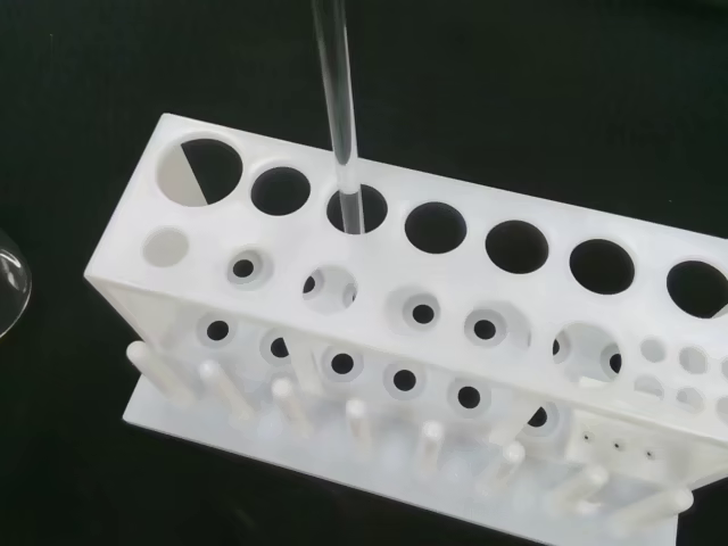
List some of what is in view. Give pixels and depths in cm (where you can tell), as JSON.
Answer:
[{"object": "clear glass rod", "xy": [337, 108]}, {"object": "white test tube rack", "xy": [377, 307], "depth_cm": 22.7}]

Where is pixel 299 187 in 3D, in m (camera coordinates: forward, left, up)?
(0.357, 0.035, 0.045)

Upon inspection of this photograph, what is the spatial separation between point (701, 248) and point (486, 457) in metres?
0.117

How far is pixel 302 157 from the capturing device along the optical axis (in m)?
0.253

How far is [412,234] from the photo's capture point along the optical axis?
34.2 cm

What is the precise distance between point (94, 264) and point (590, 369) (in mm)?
205

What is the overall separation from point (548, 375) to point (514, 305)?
0.025m

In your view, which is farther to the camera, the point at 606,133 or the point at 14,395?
the point at 606,133

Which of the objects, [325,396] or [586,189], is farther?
[586,189]

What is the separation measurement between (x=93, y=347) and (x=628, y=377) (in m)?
0.228

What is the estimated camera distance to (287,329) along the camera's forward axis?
0.747 ft

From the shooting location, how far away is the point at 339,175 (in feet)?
0.777

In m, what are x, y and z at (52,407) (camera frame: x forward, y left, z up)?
(0.306, 0.137, -0.059)

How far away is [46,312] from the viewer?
1.066ft

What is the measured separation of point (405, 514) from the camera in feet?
0.936

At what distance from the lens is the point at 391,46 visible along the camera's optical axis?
0.392m

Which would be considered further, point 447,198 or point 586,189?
point 586,189

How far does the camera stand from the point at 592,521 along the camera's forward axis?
275 millimetres
